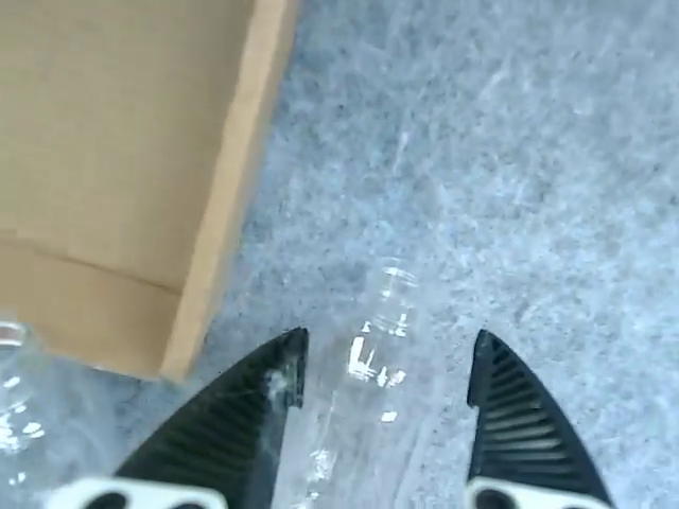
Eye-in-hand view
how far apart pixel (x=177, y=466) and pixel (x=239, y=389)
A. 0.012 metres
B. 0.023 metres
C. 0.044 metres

B.

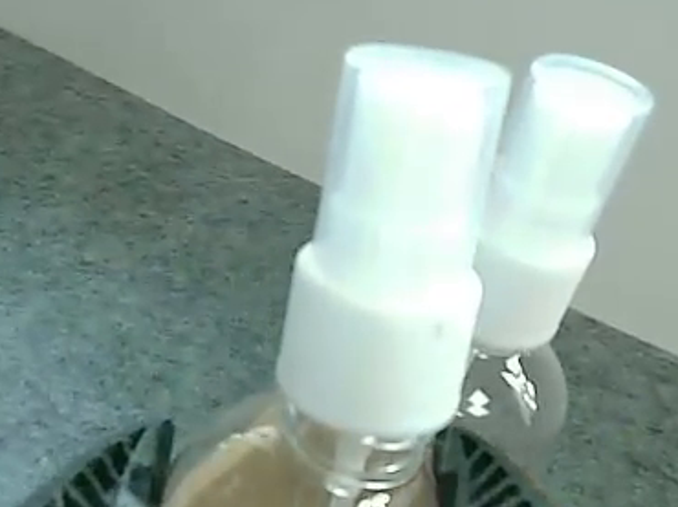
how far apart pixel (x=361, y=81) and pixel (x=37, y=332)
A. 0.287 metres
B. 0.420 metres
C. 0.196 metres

C.

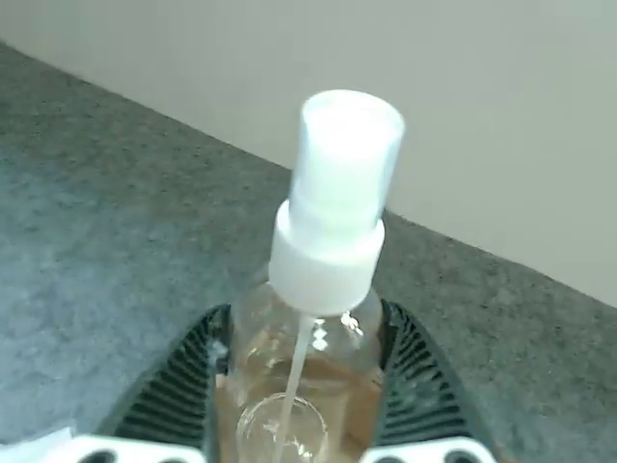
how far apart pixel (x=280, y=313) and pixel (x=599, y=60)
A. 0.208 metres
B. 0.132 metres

A.

